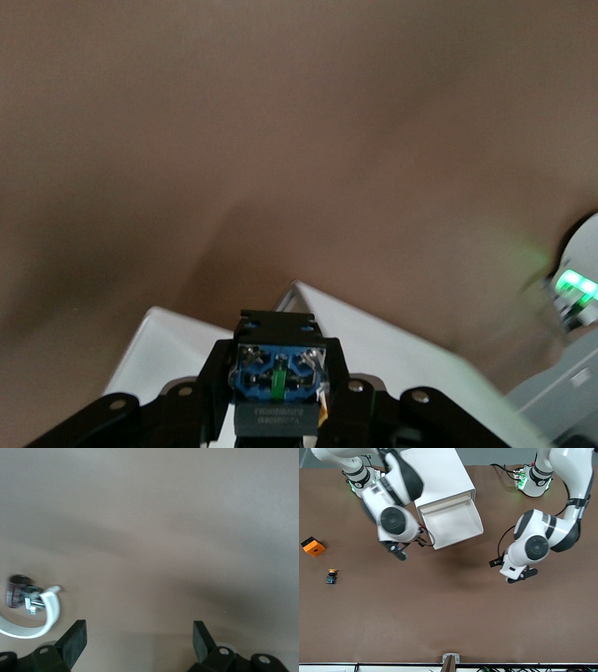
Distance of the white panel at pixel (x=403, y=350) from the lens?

48 centimetres

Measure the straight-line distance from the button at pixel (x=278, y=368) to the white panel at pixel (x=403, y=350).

40 centimetres

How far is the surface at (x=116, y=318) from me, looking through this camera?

42 centimetres

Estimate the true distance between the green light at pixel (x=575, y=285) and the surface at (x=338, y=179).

45 centimetres

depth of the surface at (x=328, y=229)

45 centimetres

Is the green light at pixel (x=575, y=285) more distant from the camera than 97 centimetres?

No

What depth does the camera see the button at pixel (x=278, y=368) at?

13 centimetres

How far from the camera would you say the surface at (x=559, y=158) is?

51 centimetres

